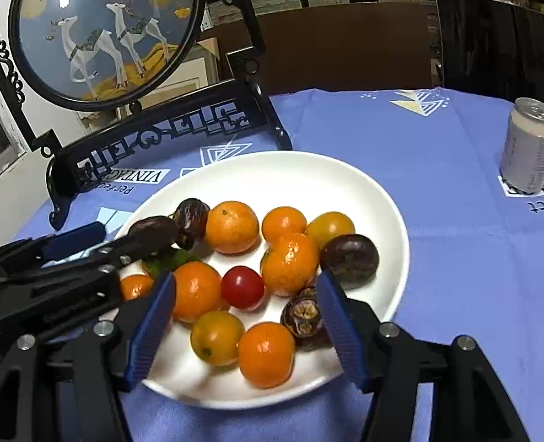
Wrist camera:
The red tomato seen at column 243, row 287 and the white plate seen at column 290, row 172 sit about 5.9 in from each other.
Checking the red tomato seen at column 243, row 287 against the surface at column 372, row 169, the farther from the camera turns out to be the surface at column 372, row 169.
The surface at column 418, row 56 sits 29.7 in from the camera.
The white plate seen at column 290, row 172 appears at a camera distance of 11.5 in.
